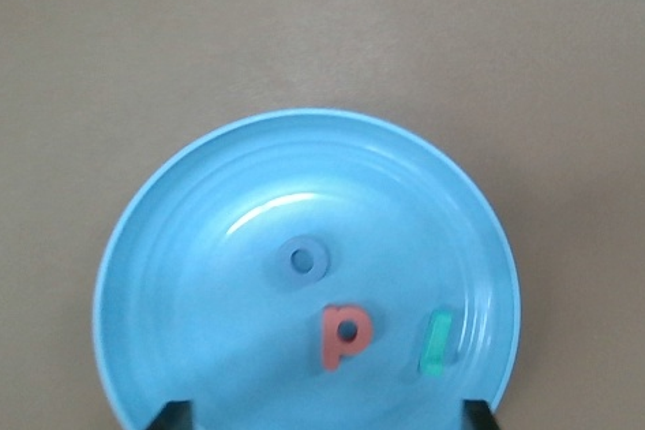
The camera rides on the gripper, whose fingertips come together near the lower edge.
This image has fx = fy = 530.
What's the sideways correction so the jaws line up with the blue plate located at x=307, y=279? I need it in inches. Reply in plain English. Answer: The side-to-side move that centers the gripper on the blue plate located at x=307, y=279 is 0.7 inches to the left.
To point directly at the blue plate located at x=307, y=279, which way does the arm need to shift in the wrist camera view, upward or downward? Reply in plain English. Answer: To point right at the blue plate located at x=307, y=279, the image-frame shift for the gripper is up.
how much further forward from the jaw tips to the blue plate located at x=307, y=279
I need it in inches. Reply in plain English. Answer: In the gripper's forward direction, the gap from the tips to the blue plate located at x=307, y=279 measures 4.0 inches.
